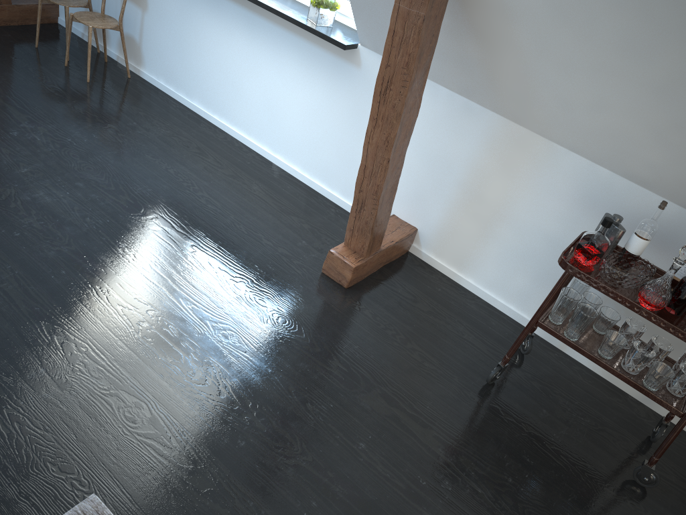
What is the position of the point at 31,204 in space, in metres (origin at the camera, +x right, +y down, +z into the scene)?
(-1.54, -0.26, 2.95)

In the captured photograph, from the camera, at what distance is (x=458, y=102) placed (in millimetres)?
3004

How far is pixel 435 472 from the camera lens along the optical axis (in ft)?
7.53

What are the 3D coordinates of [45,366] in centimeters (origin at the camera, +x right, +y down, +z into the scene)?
(-111, 41, 222)

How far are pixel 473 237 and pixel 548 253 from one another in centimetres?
40

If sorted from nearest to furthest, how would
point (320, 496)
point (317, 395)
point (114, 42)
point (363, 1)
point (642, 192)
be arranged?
point (320, 496) → point (317, 395) → point (642, 192) → point (363, 1) → point (114, 42)

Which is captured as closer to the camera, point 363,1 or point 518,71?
point 518,71

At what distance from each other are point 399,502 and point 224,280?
131 cm

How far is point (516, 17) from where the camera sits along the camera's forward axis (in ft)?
7.48

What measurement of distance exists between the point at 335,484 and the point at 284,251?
137 centimetres

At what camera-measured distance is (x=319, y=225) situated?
347 centimetres

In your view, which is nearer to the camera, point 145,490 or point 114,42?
point 145,490

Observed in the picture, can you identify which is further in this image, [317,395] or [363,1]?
[363,1]

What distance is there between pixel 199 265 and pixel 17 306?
81cm

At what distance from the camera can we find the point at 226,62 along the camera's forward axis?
3888mm

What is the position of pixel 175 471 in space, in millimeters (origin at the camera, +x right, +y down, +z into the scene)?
(-570, 727, 2024)

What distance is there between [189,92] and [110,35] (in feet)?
3.02

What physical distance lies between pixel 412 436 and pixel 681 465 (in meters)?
1.29

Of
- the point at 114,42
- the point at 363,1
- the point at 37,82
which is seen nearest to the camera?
the point at 363,1

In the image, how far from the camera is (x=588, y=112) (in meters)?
2.45

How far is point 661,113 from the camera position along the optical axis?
7.17 ft

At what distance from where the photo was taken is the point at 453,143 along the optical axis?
310cm

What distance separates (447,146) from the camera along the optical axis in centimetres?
313
